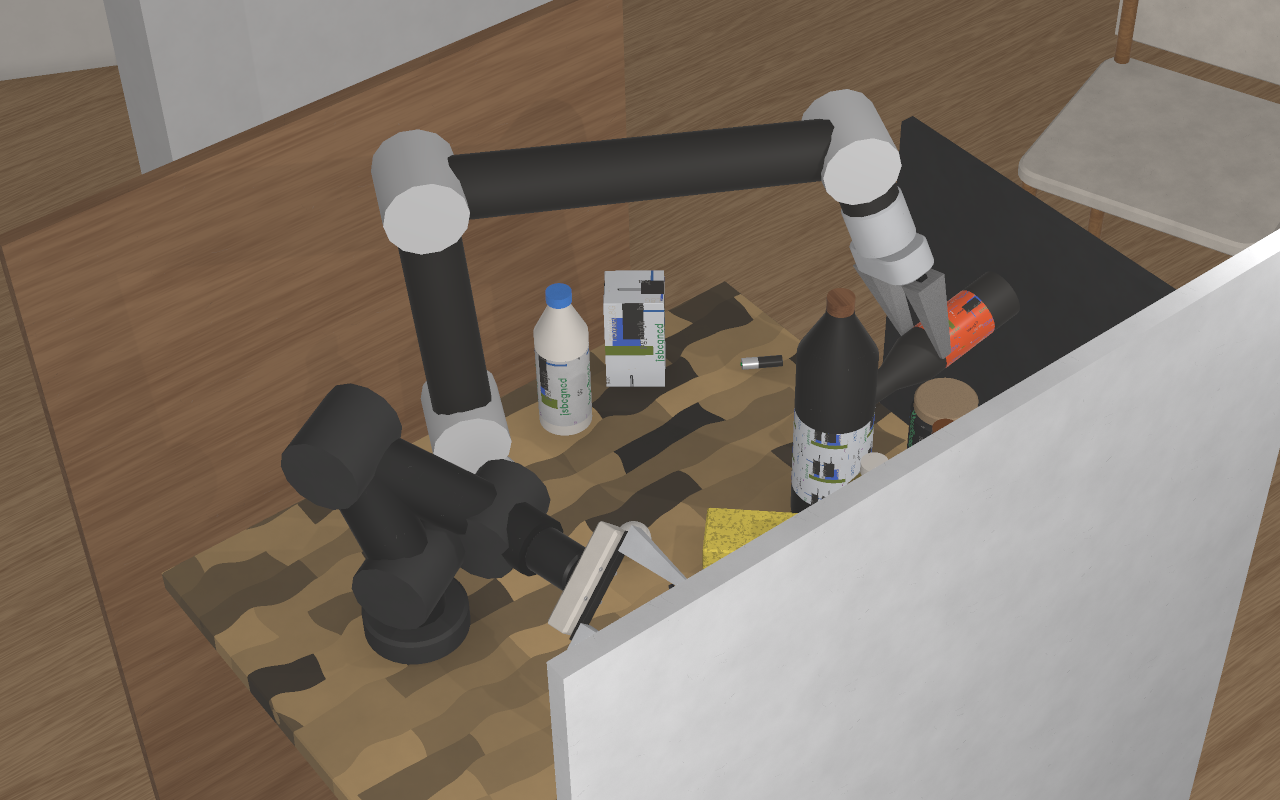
The bottle at <964, 331> has a depth from the camera of 8.0 feet.
The battery at <761, 362> has a depth from the camera of 8.5 feet.
The box at <634, 328> has a depth from the camera of 8.3 feet.
The spot at pixel <796, 638> has a depth from the camera of 5.4 feet.
The spot at pixel <374, 589> has a depth from the camera of 7.2 feet.
